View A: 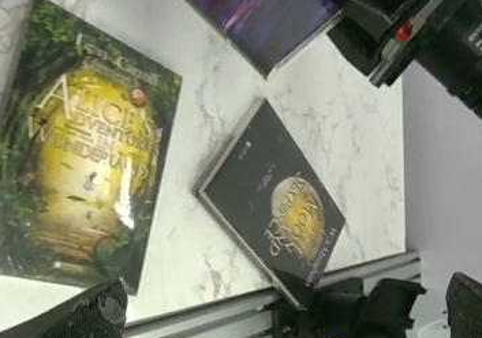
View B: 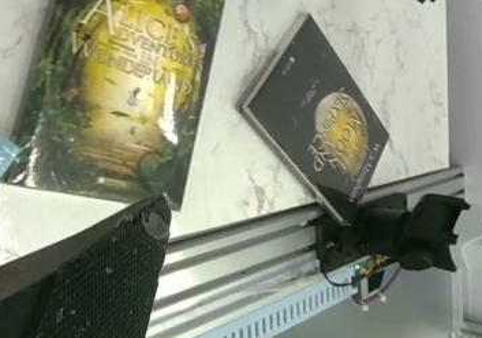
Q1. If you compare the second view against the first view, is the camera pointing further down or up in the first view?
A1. up

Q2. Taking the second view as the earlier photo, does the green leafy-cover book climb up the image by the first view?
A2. no

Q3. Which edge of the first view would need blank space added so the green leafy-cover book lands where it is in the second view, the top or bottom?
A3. bottom

